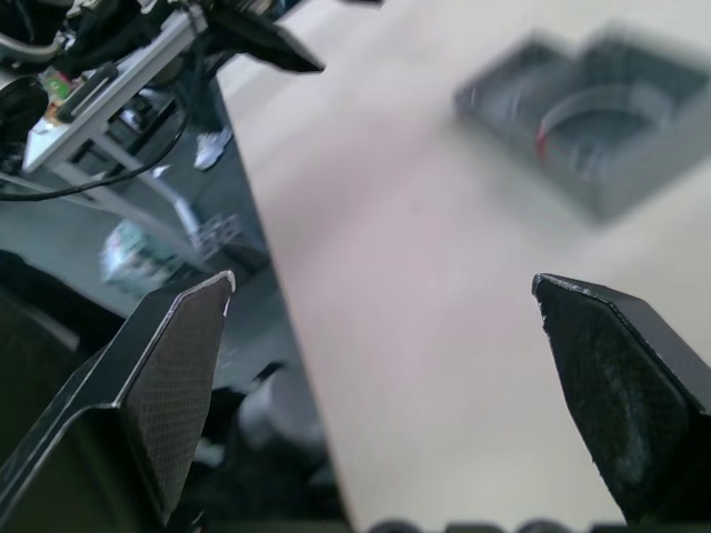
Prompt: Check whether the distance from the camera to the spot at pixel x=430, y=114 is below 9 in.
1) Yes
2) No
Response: 2) No

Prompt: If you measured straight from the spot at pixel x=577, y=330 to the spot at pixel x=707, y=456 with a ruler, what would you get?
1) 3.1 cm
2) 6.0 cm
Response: 1) 3.1 cm

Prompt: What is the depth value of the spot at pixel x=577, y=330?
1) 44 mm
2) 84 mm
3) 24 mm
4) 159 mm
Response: 2) 84 mm

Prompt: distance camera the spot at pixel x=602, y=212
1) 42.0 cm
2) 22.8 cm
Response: 2) 22.8 cm

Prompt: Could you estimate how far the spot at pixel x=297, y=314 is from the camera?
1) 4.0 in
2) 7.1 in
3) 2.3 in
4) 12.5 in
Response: 4) 12.5 in

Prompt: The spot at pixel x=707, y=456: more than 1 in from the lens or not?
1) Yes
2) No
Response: 1) Yes

